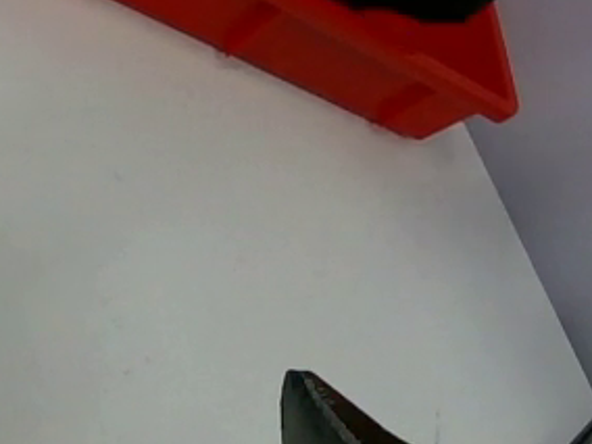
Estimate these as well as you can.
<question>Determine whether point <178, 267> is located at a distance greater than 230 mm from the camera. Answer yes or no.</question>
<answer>Yes</answer>
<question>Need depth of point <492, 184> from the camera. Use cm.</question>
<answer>73.1</answer>
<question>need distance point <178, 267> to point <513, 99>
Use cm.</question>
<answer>30.6</answer>
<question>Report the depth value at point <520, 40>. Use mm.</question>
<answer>745</answer>
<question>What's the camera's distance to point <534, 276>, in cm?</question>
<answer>72.1</answer>
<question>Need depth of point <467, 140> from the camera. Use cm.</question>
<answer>72.9</answer>
